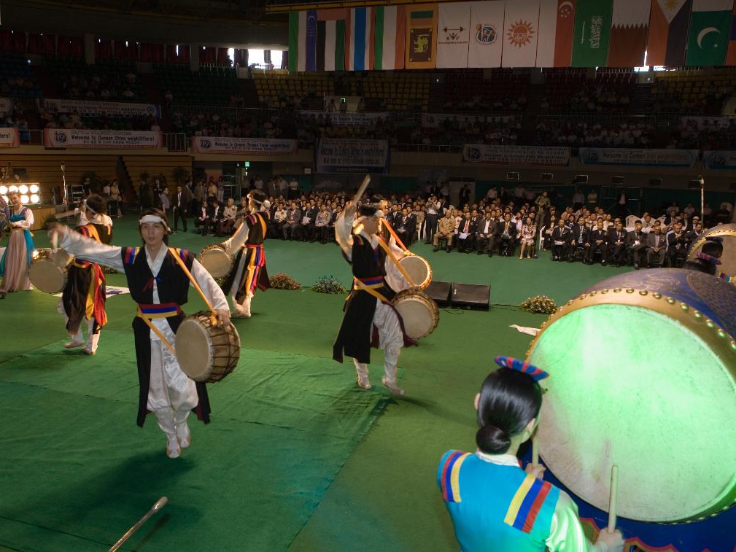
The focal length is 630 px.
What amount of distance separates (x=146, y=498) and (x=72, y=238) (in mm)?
2047

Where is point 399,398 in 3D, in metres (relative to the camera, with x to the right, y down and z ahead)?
(0.32, 1.29, 6.61)

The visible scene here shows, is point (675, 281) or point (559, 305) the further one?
point (559, 305)

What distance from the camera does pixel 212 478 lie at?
4.81 meters

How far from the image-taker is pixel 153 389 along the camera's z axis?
495 cm

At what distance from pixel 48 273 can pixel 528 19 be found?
13.0 meters

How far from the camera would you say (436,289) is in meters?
10.8

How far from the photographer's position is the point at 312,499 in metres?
4.60

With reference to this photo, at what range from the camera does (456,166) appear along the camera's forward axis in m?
24.1

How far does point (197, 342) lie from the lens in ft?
14.8

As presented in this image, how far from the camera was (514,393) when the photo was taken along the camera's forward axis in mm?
2135

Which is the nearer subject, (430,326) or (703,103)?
(430,326)

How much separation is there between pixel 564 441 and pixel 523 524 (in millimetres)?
580

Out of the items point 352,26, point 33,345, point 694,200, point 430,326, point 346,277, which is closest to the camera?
point 430,326

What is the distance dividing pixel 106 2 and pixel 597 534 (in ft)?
94.0

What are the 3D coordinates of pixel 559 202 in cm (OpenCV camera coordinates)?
(716, -277, 2407)

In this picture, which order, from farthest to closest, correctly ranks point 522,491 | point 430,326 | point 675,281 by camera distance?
point 430,326
point 675,281
point 522,491

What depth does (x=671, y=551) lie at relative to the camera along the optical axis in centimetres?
251

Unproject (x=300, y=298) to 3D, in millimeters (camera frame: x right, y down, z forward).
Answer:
(-1192, 400, 11024)

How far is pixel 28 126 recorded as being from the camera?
20888 millimetres

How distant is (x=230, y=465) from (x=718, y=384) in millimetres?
3787

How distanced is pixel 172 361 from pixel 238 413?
1292 mm

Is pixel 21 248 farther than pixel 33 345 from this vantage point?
Yes
